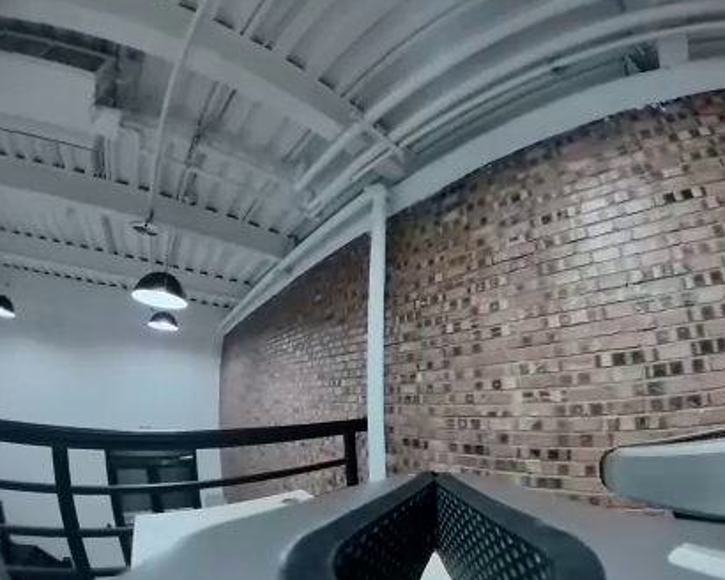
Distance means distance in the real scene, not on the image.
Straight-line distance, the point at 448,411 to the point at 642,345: 92.2 cm.
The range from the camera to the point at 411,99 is 171.4 cm.
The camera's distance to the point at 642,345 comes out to 59.9 cm.
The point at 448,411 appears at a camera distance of 117.7 cm.
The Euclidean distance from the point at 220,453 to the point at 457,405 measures 586.1 cm.
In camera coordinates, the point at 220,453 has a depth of 491.4 cm.
